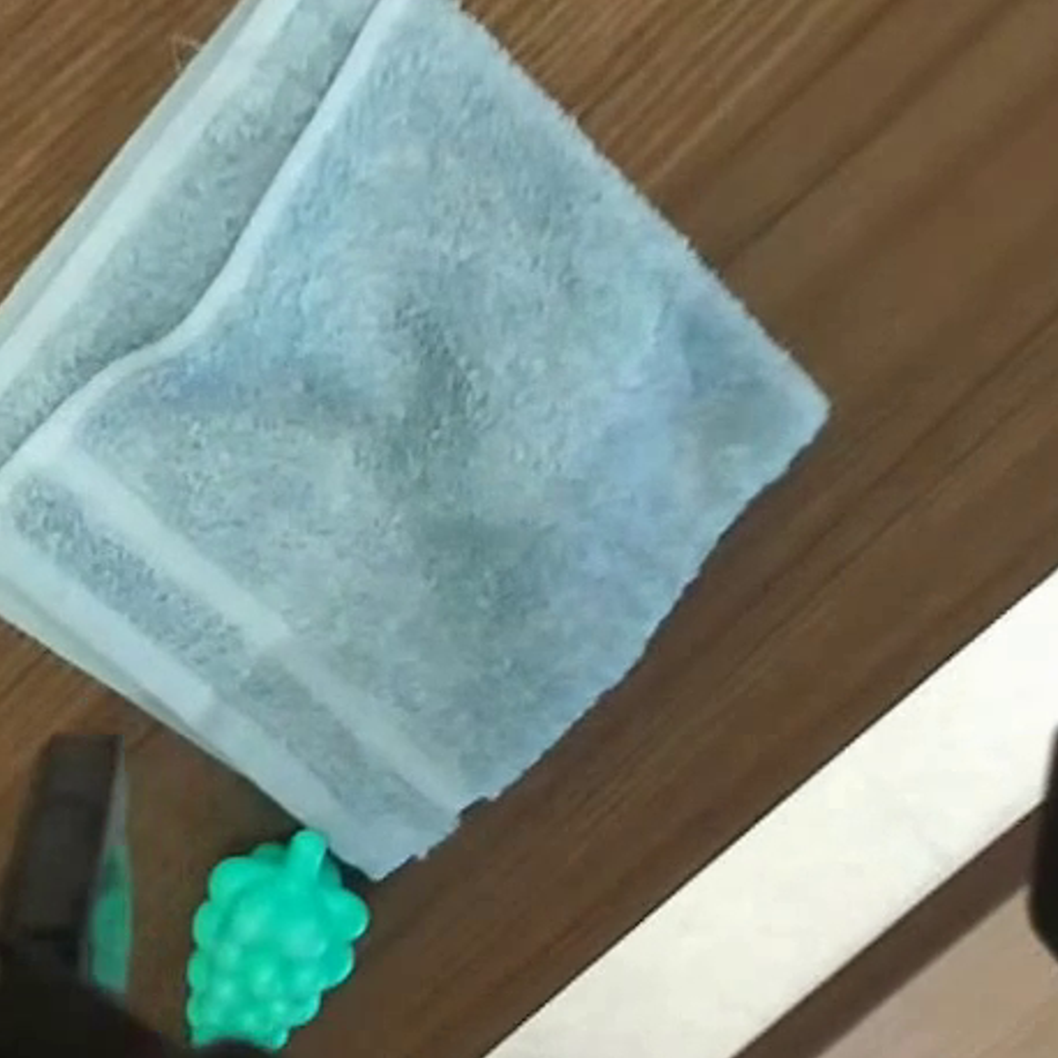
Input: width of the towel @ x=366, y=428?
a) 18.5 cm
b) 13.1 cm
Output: a)
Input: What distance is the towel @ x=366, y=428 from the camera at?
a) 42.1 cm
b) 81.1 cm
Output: a)
